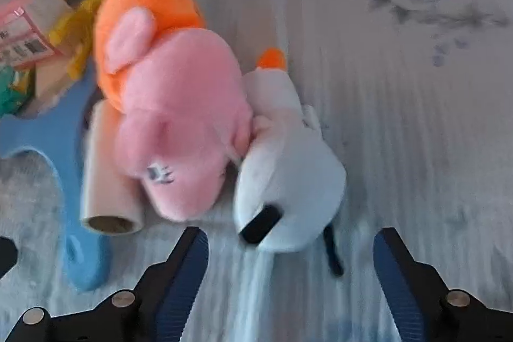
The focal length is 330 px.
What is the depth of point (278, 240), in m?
0.17
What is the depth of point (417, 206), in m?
0.19
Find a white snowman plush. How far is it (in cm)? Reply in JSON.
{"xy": [293, 167], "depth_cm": 16.2}
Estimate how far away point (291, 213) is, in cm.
16.0
